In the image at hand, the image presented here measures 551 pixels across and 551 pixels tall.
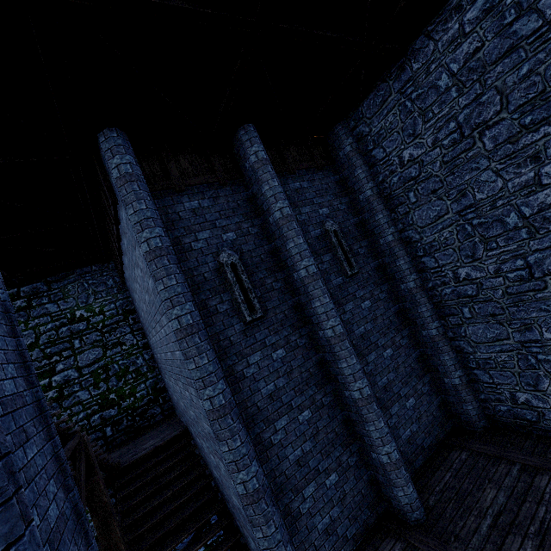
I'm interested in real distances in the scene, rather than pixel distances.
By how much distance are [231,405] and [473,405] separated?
23.4 ft

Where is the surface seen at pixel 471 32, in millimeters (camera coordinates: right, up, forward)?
(3971, 4931, 5586)

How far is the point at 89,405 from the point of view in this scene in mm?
10258

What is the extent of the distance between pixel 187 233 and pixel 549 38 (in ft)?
24.9

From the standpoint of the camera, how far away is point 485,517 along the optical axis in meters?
5.53

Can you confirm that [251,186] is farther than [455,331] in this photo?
No

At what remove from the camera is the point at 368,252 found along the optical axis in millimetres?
8578

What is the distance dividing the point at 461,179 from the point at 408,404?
238 inches

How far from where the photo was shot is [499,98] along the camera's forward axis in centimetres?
555

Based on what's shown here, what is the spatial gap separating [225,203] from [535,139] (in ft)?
21.2

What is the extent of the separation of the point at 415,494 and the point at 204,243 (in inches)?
286

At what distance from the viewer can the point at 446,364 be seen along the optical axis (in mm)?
7949

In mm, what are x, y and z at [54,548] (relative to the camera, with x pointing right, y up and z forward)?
(-2279, -2822, 2844)

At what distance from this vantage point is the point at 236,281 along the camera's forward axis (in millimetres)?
6258

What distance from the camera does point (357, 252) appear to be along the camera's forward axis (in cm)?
838

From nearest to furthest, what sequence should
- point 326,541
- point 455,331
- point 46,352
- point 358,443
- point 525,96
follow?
point 525,96, point 326,541, point 358,443, point 455,331, point 46,352

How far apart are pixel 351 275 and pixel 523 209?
395 centimetres

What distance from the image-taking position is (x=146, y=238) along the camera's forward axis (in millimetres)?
4961

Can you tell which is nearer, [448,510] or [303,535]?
[303,535]

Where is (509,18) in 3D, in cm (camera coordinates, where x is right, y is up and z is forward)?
(433, 477, 511)

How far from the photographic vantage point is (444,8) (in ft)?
19.0

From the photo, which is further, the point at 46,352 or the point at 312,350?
the point at 46,352

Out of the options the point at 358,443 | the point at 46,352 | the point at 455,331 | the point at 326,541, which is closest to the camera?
the point at 326,541
